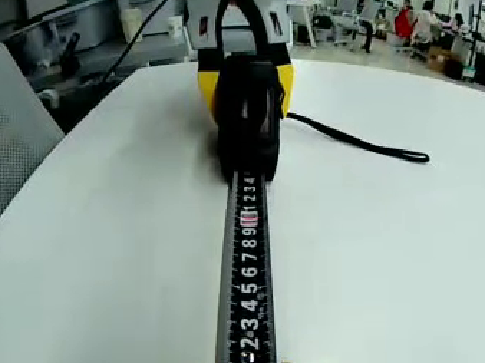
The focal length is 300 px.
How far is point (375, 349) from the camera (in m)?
0.135
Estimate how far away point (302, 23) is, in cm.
365.1
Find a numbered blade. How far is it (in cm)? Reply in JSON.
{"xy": [247, 320], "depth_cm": 13.7}
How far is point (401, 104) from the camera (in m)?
0.367
